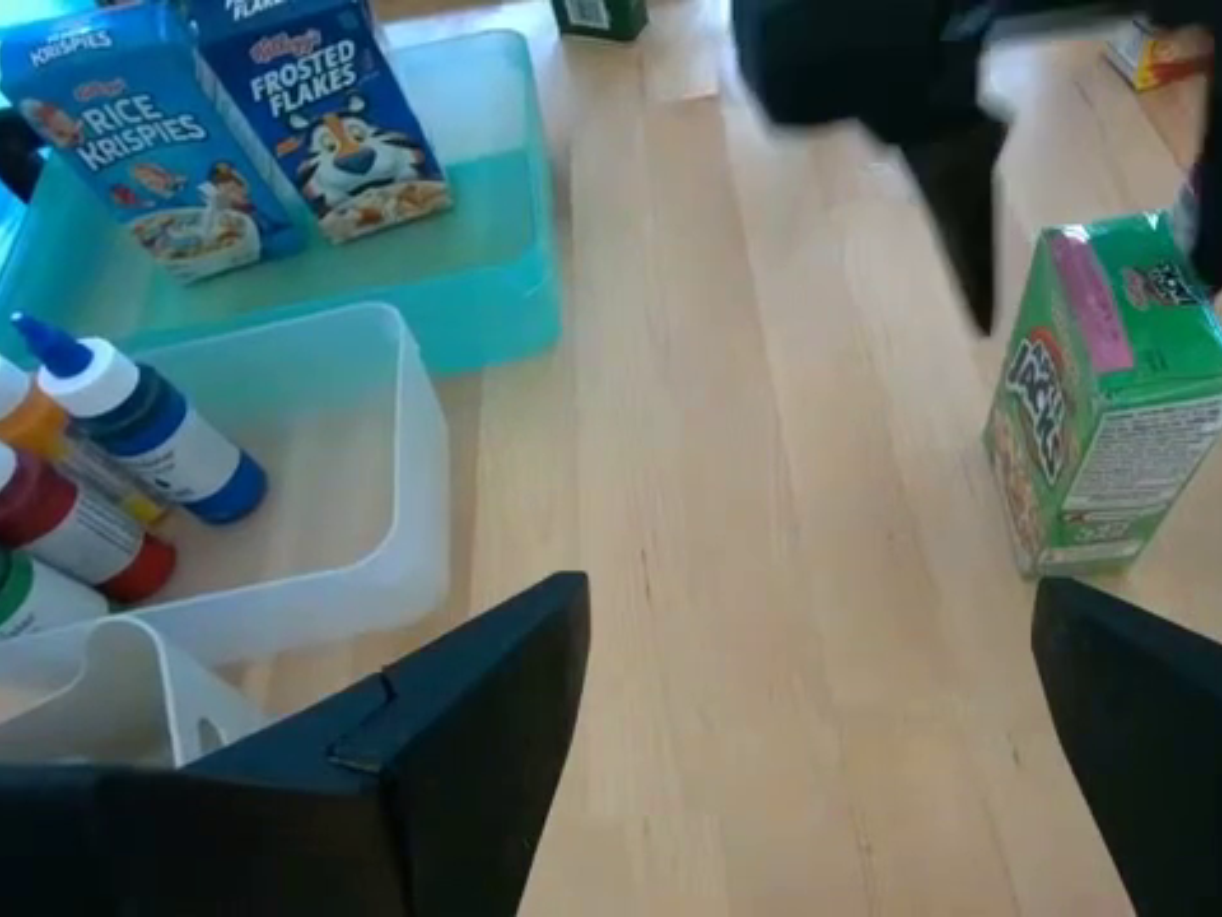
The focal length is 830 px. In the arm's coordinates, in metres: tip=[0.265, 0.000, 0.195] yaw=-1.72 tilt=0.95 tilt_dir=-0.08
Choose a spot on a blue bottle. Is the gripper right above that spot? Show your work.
Blue bottle: pixel (123, 403)
Going straight down, the gripper lands at: (819, 863)
Offset right in the picture ~ -0.251 m
Offset up in the picture ~ 0.144 m
Picture right, in the arm's axes = (cos(yaw), sin(yaw)) = (cos(-1.72), sin(-1.72)) = (-0.149, -0.989)
Picture up, in the arm's axes = (-sin(yaw), cos(yaw)) = (0.989, -0.149)
Move = offset right * picture right + offset up * picture up = -0.251 * (-0.149, -0.989) + 0.144 * (0.989, -0.149) = (0.180, 0.227) m
Target = tip + move = (0.265, 0.000) + (0.180, 0.227) = (0.445, 0.227) m
Length of the move = sqrt(0.180**2 + 0.227**2) = 0.290 m
Lined up (within 0.02 m)? 0.290 >= 0.02, so no
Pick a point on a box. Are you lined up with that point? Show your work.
Box: pixel (1123, 378)
Going straight down, the gripper lands at: (819, 863)
Offset right in the picture ~ 0.091 m
Offset up in the picture ~ 0.103 m
Picture right, in the arm's axes = (cos(yaw), sin(yaw)) = (cos(-1.72), sin(-1.72)) = (-0.149, -0.989)
Picture up, in the arm's axes = (-sin(yaw), cos(yaw)) = (0.989, -0.149)
Move = offset right * picture right + offset up * picture up = 0.091 * (-0.149, -0.989) + 0.103 * (0.989, -0.149) = (0.088, -0.105) m
Target = tip + move = (0.265, 0.000) + (0.088, -0.105) = (0.353, -0.105) m
Length of the move = sqrt(0.088**2 + (-0.105)**2) = 0.137 m
Lined up (within 0.02 m)? 0.137 >= 0.02, so no
